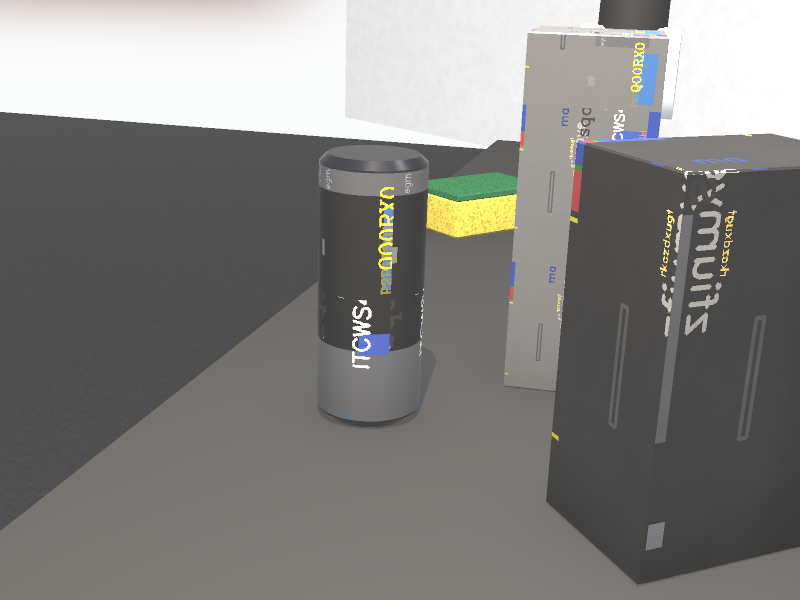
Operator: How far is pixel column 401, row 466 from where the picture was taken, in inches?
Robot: I'd estimate 18.4 in.
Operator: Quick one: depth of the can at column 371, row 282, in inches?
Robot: It's about 18.8 in away.
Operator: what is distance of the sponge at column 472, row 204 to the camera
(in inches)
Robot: The depth is 34.2 in.
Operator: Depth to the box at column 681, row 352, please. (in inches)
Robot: It's 13.9 in away.
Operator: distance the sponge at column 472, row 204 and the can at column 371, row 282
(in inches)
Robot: ~16.0 in
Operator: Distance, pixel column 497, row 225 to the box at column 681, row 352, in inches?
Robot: About 21.5 in apart.
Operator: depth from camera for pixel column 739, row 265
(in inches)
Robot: Somewhere near 13.9 in.
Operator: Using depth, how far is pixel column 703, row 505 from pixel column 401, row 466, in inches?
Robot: The distance is about 5.6 in.
